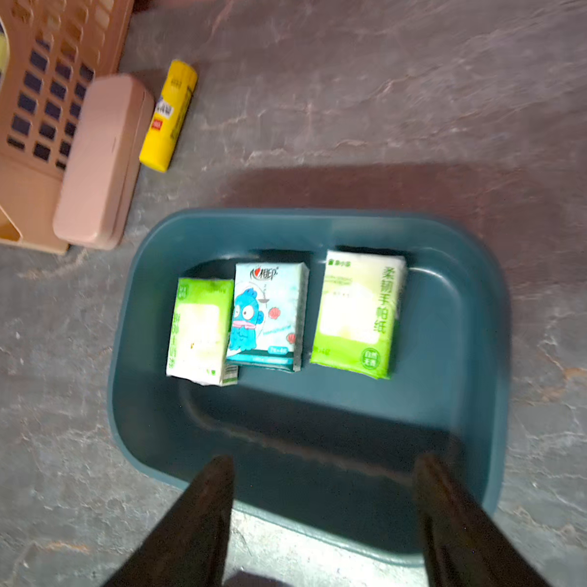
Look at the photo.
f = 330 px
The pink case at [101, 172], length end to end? ~164 mm
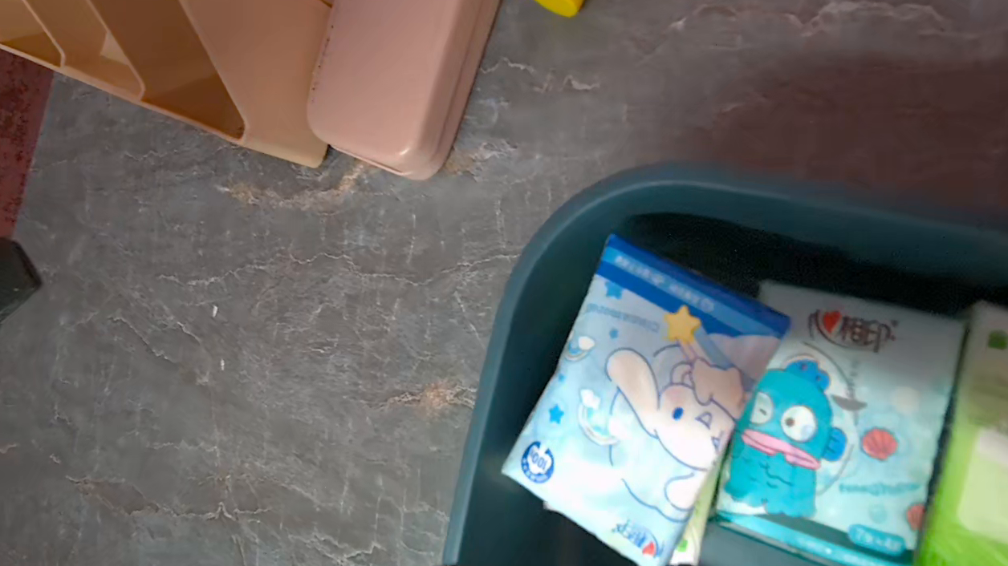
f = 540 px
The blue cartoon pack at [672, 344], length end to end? ~71 mm
